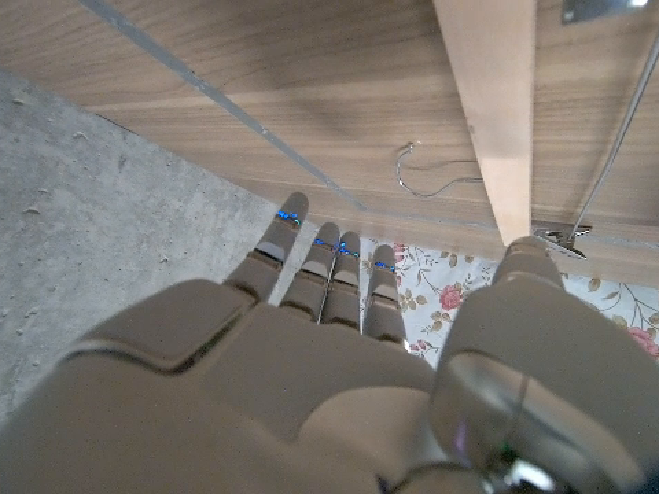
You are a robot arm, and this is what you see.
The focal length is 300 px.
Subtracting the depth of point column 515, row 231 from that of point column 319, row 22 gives -5.8 in.
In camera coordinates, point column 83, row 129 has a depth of 14.4 in.
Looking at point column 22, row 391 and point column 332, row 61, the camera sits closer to point column 332, row 61.
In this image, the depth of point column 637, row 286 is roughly 18.2 in.
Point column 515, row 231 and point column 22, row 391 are 21.0 in apart.
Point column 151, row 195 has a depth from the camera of 17.0 in.
